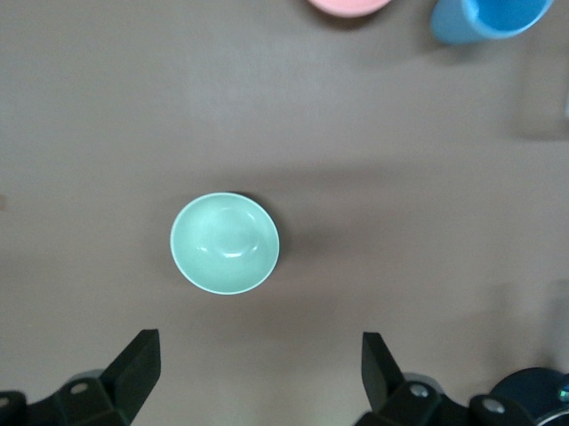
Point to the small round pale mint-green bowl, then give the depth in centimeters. x=226, y=243, 47.7 cm
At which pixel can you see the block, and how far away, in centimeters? I can't see the block here.
